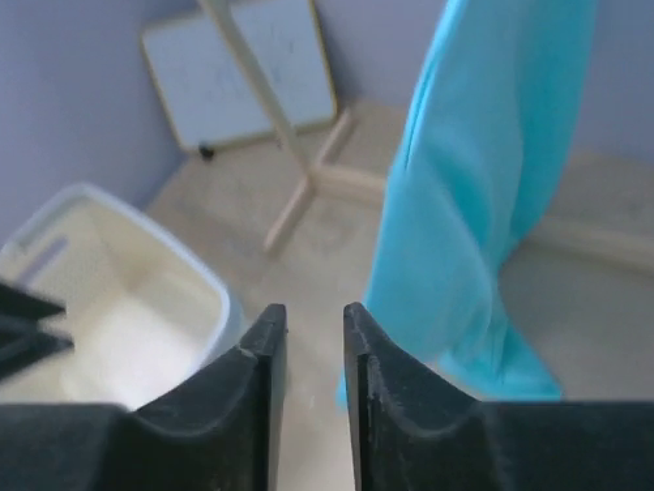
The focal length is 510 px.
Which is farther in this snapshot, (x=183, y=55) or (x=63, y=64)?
(x=183, y=55)

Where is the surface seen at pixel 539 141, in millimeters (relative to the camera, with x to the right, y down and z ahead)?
(229, -112, 556)

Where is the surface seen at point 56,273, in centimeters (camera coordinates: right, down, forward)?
(-38.5, 4.0, 71.7)

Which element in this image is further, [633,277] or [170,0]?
[170,0]

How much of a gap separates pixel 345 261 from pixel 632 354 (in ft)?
1.18

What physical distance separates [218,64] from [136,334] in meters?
0.45

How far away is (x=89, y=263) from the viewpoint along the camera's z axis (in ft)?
2.45

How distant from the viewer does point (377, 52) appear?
791 mm

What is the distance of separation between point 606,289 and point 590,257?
4.3 cm

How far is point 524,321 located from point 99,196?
546 mm

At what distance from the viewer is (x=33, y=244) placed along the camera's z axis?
676 millimetres

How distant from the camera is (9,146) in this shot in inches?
29.21

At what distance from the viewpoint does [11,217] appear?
77.4 cm

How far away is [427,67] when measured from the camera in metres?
0.24

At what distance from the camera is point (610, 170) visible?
66.4 cm

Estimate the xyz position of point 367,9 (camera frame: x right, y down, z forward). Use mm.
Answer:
(57, -336, 735)

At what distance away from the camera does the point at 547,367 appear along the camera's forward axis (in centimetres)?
55.6

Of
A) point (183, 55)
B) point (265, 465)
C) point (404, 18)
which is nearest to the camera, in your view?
point (265, 465)

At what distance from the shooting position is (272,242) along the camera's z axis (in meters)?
0.75

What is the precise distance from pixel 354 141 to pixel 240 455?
79.2 cm

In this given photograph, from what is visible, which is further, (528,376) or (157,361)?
(157,361)

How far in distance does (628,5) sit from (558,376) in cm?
38.9

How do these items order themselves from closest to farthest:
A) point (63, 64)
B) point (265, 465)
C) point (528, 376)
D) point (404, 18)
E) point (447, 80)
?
point (265, 465) < point (447, 80) < point (528, 376) < point (404, 18) < point (63, 64)
